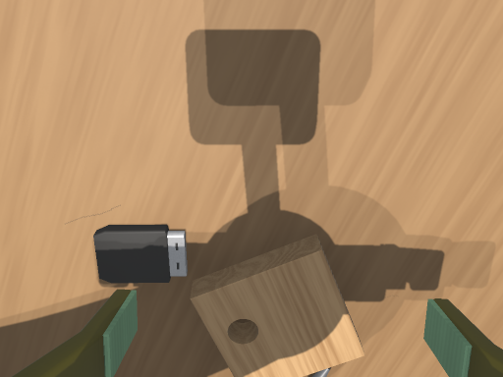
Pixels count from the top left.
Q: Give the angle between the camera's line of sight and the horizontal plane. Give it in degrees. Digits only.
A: 68
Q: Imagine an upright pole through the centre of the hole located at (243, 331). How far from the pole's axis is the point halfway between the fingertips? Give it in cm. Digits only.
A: 5.2
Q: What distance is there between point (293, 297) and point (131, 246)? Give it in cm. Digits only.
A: 8.4
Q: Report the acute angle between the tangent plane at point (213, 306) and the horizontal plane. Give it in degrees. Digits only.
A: 0
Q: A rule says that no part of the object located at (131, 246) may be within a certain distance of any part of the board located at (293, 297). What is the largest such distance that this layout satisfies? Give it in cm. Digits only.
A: 0.6
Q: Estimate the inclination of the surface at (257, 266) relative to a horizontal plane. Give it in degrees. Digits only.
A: 90
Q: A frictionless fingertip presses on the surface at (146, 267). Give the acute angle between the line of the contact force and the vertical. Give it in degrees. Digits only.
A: 0
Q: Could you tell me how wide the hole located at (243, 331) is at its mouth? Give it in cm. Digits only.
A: 1.6
